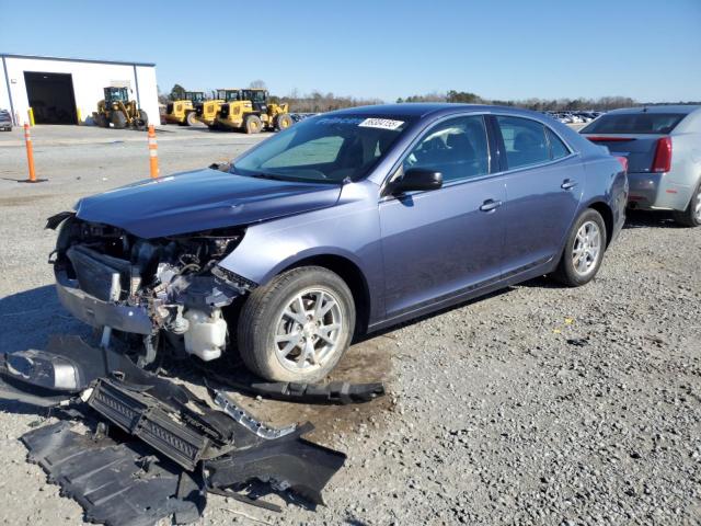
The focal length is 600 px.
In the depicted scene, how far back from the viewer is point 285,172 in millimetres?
4379

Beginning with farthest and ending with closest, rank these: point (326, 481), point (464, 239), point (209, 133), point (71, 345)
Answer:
point (209, 133)
point (464, 239)
point (71, 345)
point (326, 481)

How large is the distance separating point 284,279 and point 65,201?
829 centimetres

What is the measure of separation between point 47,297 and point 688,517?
16.2 feet

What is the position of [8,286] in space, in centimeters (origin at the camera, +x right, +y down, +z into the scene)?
(-316, 22, 552)

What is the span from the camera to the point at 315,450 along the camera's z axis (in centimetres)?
294

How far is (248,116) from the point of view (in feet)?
119

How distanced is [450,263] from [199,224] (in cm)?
184

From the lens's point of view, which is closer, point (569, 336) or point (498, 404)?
point (498, 404)

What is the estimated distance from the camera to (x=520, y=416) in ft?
11.2

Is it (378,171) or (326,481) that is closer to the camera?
(326,481)

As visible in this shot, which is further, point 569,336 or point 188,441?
point 569,336

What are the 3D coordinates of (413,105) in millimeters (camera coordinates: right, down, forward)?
(504, -1257, 4789)

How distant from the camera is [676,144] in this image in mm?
7809

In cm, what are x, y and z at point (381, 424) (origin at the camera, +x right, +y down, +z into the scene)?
(17, 90, 332)

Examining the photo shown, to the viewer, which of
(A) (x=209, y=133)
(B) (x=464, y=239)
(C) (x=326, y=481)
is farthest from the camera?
(A) (x=209, y=133)

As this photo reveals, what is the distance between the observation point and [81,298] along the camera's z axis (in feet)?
11.5

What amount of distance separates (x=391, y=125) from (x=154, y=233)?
1919mm

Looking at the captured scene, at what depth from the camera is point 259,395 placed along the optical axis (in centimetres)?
358

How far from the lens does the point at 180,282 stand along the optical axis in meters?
3.30

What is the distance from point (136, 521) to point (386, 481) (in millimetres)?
1110

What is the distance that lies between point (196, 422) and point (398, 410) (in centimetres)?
116

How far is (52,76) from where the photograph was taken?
47406 mm
